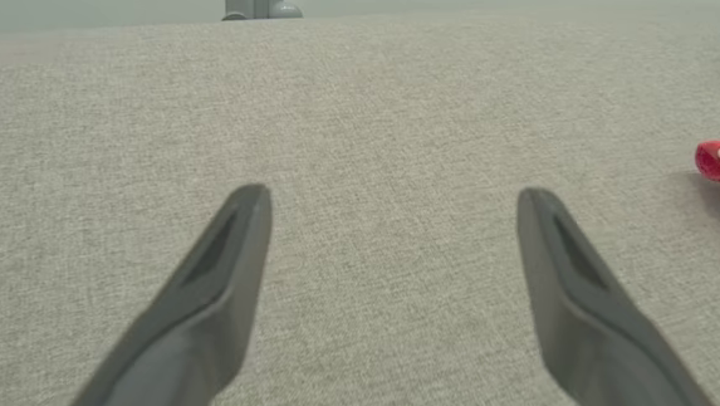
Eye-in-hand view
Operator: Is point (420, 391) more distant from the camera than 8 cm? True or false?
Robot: True
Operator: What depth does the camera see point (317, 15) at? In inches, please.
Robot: 29.7 in
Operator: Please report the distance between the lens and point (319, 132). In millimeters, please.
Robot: 278 mm
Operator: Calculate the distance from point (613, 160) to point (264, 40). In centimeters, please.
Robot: 20.8 cm
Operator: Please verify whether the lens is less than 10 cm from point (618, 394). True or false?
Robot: True
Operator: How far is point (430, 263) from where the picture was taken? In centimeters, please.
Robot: 22.2 cm
